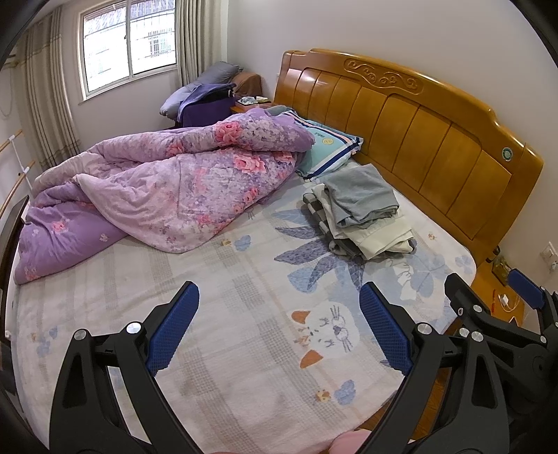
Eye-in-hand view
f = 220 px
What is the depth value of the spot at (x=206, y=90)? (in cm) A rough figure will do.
164
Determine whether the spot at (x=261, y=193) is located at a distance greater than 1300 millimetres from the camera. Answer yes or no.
No
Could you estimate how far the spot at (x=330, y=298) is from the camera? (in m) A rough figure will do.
0.54
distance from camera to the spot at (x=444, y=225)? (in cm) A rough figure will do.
74
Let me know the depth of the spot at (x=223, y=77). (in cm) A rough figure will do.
191
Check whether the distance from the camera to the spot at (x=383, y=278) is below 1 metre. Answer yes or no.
Yes
